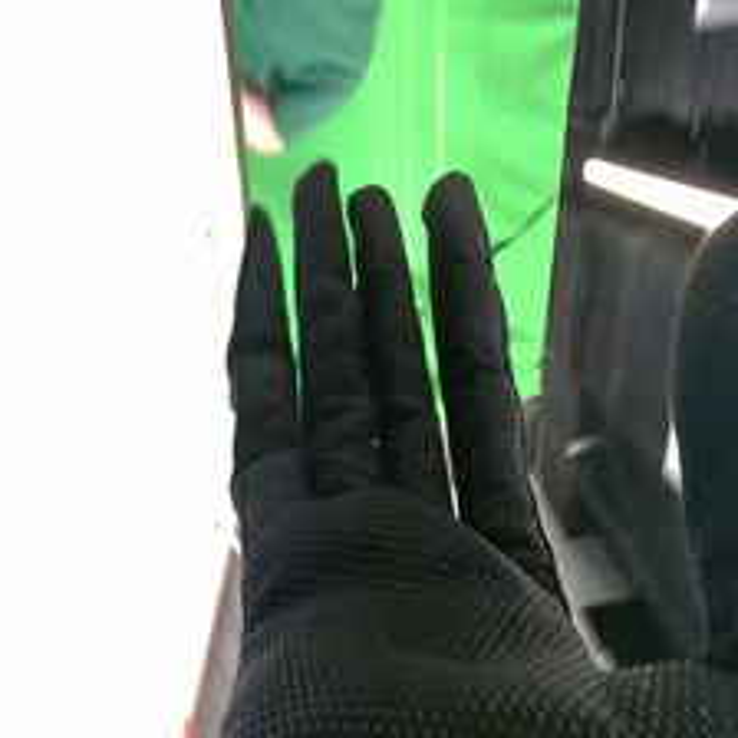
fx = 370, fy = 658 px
Query: I want to know how far the surface at x=169, y=54 is from the camera. Answer in meters.
Result: roughly 0.28 metres
Query: nearer the camera? the surface at x=321, y=87 or the surface at x=515, y=298
Result: the surface at x=321, y=87
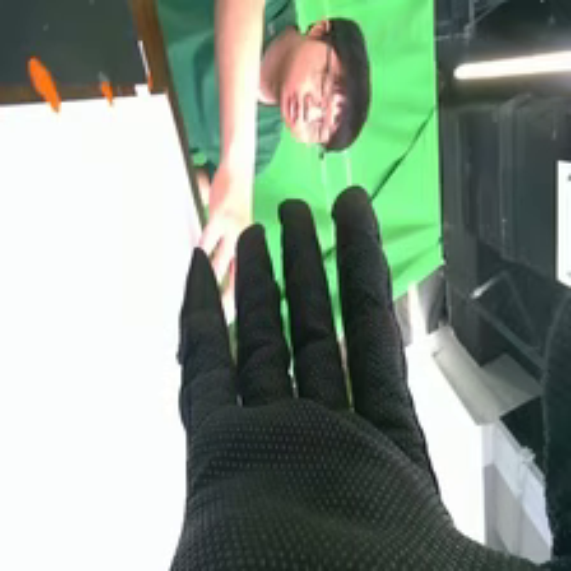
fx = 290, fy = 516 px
Query: I want to know how far the surface at x=169, y=350 is from the camera. Answer in meters.
Result: roughly 0.30 metres
Query: nearer the camera? the surface at x=47, y=536 or the surface at x=131, y=57
Result: the surface at x=47, y=536
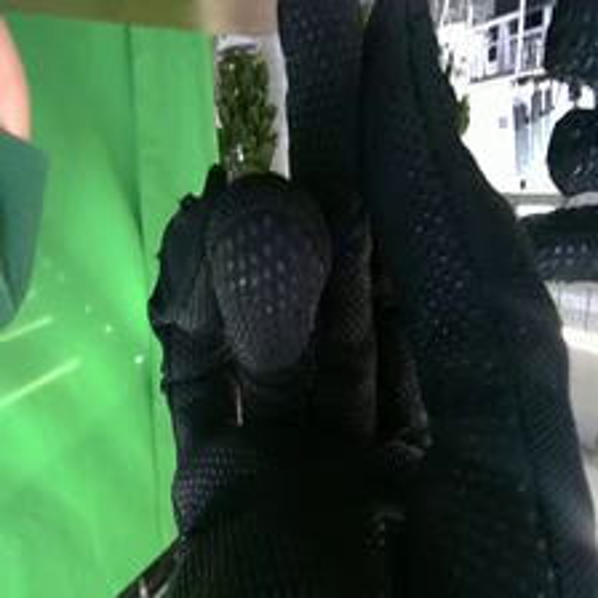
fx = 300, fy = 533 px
Query: I want to know how far the surface at x=174, y=116 is from the camera. Answer in meters.
Result: roughly 1.17 metres
Query: nearer the camera? the surface at x=38, y=332 or the surface at x=137, y=73
Result: the surface at x=38, y=332
